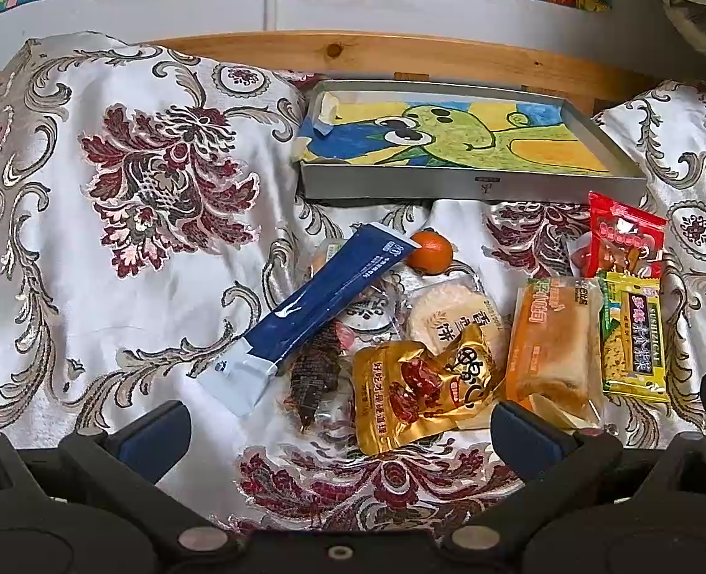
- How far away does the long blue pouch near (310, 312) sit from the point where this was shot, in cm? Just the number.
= 29.1
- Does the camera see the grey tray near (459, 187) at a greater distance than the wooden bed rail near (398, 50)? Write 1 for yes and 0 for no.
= 0
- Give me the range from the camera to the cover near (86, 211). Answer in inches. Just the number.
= 11.9
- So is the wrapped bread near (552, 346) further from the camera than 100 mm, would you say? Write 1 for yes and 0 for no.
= 1
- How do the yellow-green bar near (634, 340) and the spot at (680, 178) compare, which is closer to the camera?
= yellow-green bar near (634, 340)
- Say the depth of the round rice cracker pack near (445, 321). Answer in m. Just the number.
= 0.300
